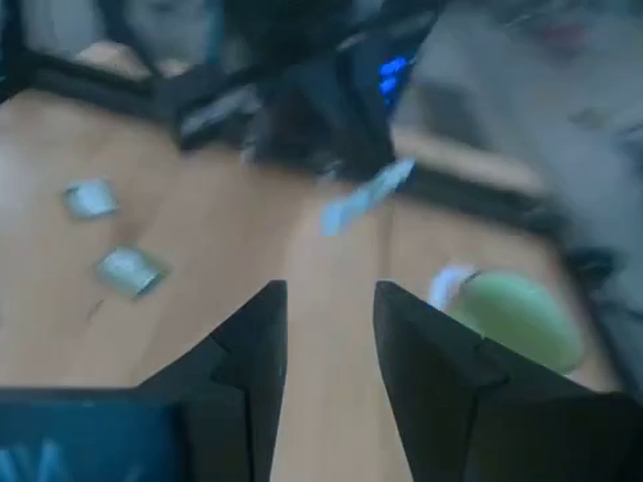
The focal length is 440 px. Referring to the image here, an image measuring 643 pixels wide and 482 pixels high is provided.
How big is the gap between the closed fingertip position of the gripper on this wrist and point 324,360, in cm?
26.8

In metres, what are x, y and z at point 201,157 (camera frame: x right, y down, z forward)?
(-0.148, -0.102, 0.523)

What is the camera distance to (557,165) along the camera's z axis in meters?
3.060

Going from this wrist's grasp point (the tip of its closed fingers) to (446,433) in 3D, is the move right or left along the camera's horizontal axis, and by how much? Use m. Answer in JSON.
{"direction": "right", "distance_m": 0.018}

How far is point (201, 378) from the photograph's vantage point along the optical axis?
0.061m

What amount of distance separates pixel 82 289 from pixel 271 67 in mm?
242

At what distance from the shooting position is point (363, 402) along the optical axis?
1.141ft

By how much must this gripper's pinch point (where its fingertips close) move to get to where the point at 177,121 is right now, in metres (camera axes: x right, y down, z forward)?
(-0.079, -0.083, 0.118)

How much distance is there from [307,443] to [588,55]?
16.264 feet

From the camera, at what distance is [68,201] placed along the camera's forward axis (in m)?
0.405

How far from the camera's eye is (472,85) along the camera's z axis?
12.085ft

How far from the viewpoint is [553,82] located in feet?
13.514

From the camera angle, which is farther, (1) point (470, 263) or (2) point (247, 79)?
(1) point (470, 263)

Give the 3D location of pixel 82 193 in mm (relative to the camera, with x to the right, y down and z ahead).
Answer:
(-240, -48, 418)

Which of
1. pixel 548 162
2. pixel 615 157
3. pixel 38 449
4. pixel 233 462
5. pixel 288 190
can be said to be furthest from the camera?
pixel 615 157

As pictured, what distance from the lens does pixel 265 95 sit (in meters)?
0.239

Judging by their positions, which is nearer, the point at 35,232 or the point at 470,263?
the point at 35,232

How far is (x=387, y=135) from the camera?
241 millimetres

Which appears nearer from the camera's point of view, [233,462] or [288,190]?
[233,462]

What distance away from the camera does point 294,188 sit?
1.745 feet

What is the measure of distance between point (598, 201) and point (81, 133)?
121.73 inches

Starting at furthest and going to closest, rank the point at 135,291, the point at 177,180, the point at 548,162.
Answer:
the point at 548,162 → the point at 177,180 → the point at 135,291

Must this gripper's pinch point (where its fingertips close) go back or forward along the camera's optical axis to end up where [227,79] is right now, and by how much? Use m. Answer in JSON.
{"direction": "forward", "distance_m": 0.120}

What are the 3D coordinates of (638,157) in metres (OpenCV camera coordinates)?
(2.445, -0.649, 3.551)

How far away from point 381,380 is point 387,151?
0.685ft

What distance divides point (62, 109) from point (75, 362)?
1.189 feet

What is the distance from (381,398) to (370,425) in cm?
2.6
